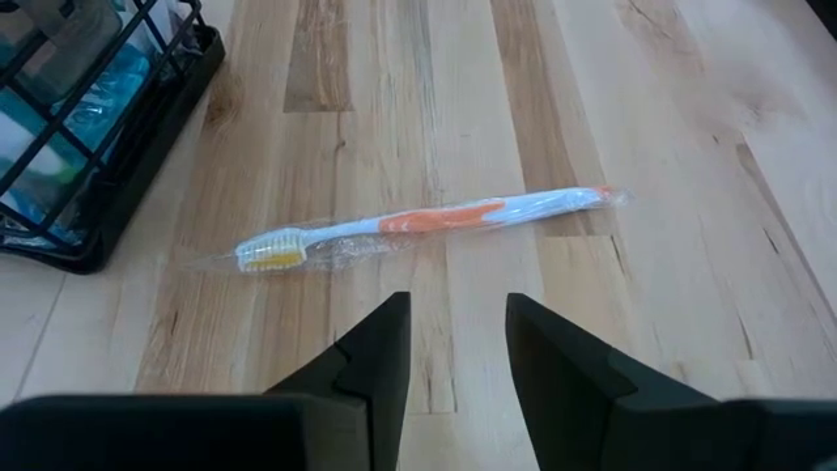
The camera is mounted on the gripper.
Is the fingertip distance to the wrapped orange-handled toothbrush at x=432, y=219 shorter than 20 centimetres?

Yep

